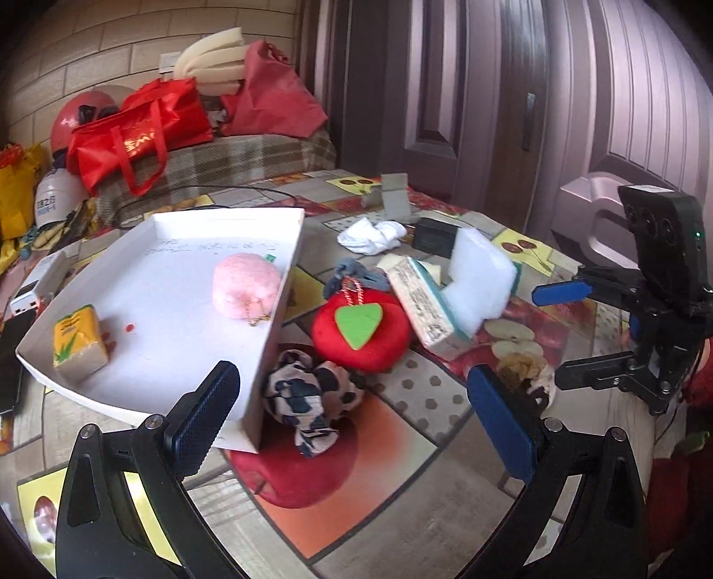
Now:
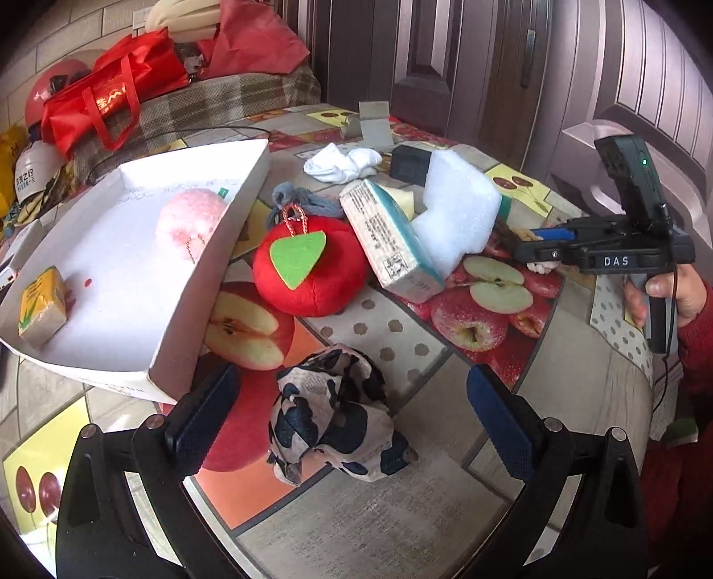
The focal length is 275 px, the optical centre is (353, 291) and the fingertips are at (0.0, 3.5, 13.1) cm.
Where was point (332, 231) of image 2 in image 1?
[385, 302]
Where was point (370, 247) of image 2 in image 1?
[414, 315]
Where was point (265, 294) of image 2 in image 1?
[330, 355]
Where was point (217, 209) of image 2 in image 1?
[275, 276]
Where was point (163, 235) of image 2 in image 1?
[221, 295]
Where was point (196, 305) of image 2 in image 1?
[266, 365]
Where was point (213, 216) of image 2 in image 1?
[272, 283]
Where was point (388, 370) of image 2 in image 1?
[433, 417]
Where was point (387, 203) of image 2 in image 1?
[426, 277]
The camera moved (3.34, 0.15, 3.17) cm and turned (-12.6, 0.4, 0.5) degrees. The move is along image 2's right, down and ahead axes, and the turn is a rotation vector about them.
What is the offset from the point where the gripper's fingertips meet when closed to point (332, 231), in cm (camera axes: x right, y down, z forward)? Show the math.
In image 1: (385, 302)
Lens distortion: small
With the camera's turn undone = (385, 302) rotated by (12.6, -0.4, -0.5) degrees = (383, 241)
Parallax in x = 383 − 332 = 51 px
Pixels from centre = 383 − 353 = 30 px
Depth = (focal length × move right − pixels from centre × move ahead) / parallax = (275 × 3.34 − 30 × 3.17) / 51 = (918.5 − 95.1) / 51 = 823.4 / 51 = 16.1 cm
Right of the camera = (x − centre x) × depth / focal length = (332 − 353) × 16.1 / 275 = -1.2 cm
Down from the camera = (y − centre y) × depth / focal length = (231 − 291) × 16.1 / 275 = -3.5 cm
From the fingertips = (right, down, depth) − fingertips = (-1.2, -3.5, 16.1) − (0.0, 3.5, 13.1) = (-1.2, -7.0, 3.0) cm
Is that point where the fingertips would close? no
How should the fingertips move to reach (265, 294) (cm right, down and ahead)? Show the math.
In image 1: (330, 355)
Lens distortion: small
With the camera's turn undone = (330, 355) rotated by (12.6, -0.4, -0.5) degrees = (329, 294)
Parallax in x = 329 − 265 = 64 px
Pixels from centre = 329 − 353 = -24 px
Depth = (focal length × move right − pixels from centre × move ahead) / parallax = (275 × 3.34 − (-24) × 3.17) / 64 = (918.5 − (-76.08)) / 64 = 994.58 / 64 = 15.5 cm
Right of the camera ≈ -5.1 cm
Down from the camera ≈ 0.1 cm
From the fingertips = (right, down, depth) − fingertips = (-5.1, 0.1, 15.5) − (0.0, 3.5, 13.1) = (-5.1, -3.4, 2.4) cm
Is that point where the fingertips would close? no
